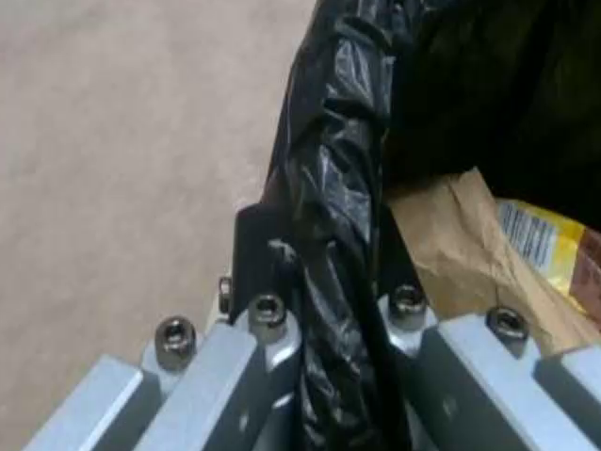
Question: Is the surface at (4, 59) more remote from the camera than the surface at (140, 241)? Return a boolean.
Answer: True

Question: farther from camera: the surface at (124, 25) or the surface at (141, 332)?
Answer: The surface at (124, 25).

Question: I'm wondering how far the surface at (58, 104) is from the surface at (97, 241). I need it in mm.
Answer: 250 mm.

